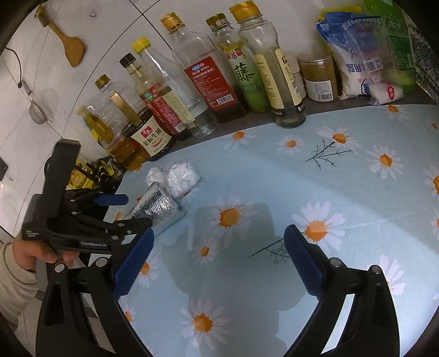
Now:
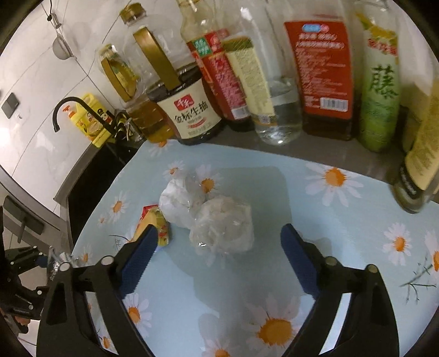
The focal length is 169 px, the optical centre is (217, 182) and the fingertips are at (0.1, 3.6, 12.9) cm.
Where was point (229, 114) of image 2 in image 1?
[174, 131]
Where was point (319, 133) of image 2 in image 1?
[229, 119]
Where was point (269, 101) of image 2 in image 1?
[189, 113]
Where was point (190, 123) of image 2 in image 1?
[153, 144]
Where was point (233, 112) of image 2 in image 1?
[176, 128]
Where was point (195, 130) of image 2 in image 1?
[157, 147]
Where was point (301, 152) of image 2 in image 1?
[219, 134]
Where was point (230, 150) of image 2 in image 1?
[181, 151]
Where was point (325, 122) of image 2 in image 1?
[228, 111]
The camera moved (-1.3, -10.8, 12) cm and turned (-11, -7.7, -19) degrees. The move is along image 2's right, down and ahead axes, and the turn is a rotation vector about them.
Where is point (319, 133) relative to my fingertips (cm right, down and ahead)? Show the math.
Match in image 1: (229, 119)
Lens distortion: too large to triangulate
Depth by eye ≈ 17.5 cm
Right of the camera ≈ 12.6 cm
Down from the camera ≈ -6.0 cm
From the fingertips = (right, down, depth) - fingertips = (12.6, -6.0, 17.5) - (0.1, 3.6, 12.9) = (12.5, -9.6, 4.6) cm
Between the fingers? no
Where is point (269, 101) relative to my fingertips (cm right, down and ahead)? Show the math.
Match in image 1: (189, 113)
Lens distortion: large, but it has little effect on this depth
Without the rotation = (189, 113) rotated by (11, 7.7, 19) degrees = (242, 70)
Disparity in y = 70 - 101 = -31 px
Pixels from centre = 70 - 182 = -112 px
Depth = (focal length * move down - pixels from centre * move ahead) / disparity = (169 * (-10.8) - (-112) * 12) / (-31) = (-1825.2 - (-1344)) / (-31) = -481.2 / (-31) = 15.5 cm
Right of the camera ≈ 5.4 cm
Down from the camera ≈ -8.3 cm
From the fingertips = (right, down, depth) - fingertips = (5.4, -8.3, 15.5) - (0.1, 3.6, 12.9) = (5.3, -11.9, 2.6) cm
Between the fingers? no
